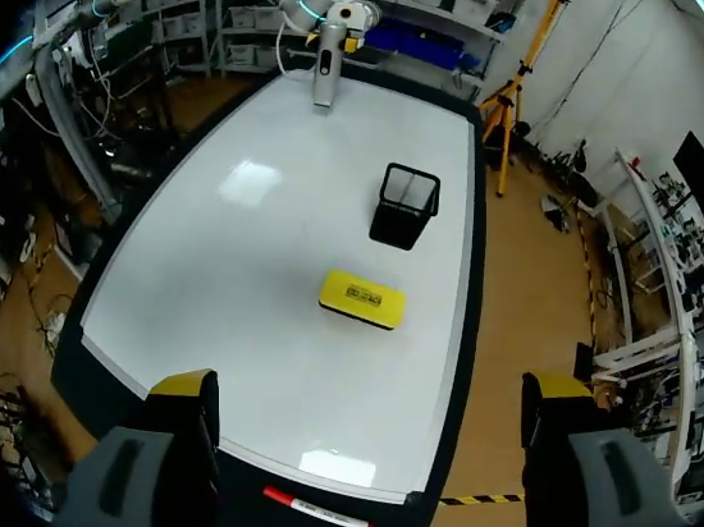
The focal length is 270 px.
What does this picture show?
A gripper's view of a whiteboard surface holding a yellow eraser and a black container, with a red and white marker at its near edge and a cluttered workshop around it.
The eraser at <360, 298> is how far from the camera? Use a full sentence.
The camera is separated from the eraser at <360, 298> by 0.344 m.
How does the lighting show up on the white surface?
Bright light reflects off it in glary patches.
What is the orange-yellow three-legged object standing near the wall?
A tripod
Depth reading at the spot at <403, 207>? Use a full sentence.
The spot at <403, 207> lies at roughly 0.335 m from the camera.
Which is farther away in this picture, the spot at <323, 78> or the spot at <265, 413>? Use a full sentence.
Checking the spot at <323, 78> against the spot at <265, 413>, the farther from the camera turns out to be the spot at <323, 78>.
